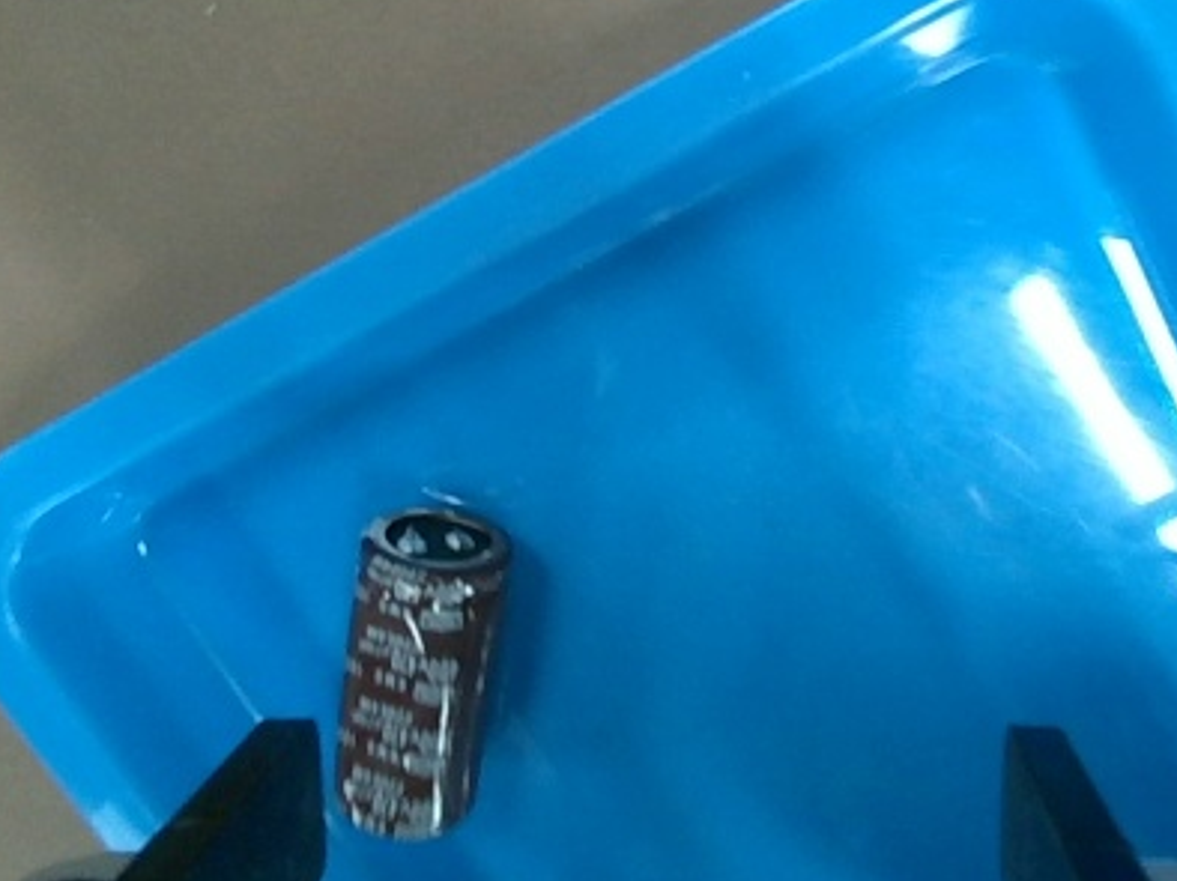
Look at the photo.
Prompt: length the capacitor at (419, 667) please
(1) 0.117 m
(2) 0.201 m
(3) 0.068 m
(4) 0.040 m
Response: (3) 0.068 m

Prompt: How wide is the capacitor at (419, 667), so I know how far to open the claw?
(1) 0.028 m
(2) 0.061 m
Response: (1) 0.028 m

